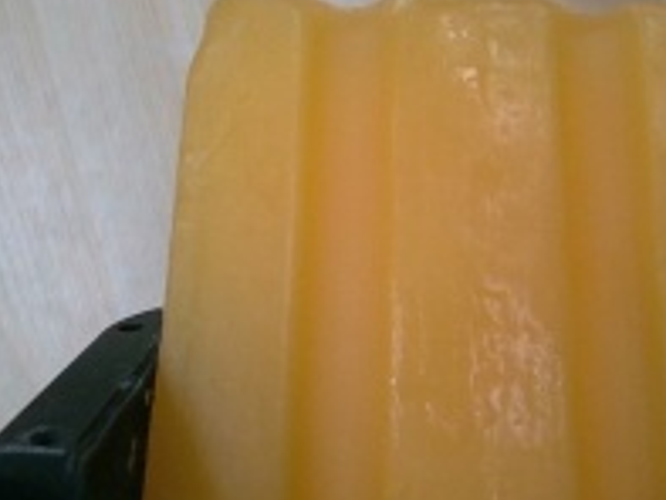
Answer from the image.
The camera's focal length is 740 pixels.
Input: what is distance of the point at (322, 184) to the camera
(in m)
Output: Approx. 0.082 m
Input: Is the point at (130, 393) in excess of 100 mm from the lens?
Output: No
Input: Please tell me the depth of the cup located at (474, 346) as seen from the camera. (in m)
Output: Approx. 0.074 m
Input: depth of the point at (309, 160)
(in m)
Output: Approx. 0.083 m
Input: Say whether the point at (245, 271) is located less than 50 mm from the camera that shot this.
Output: No
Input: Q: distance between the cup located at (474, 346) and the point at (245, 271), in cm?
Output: Approx. 2.5 cm
